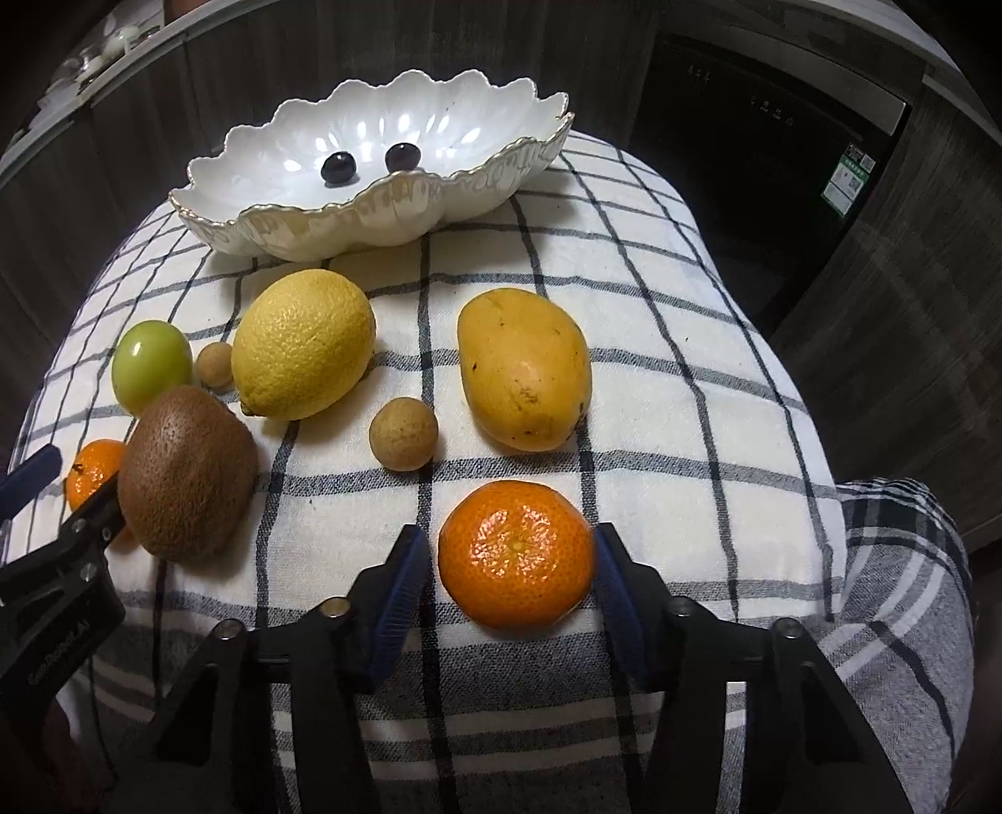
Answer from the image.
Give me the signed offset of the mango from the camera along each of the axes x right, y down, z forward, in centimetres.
(0.5, -2.0, 12.5)
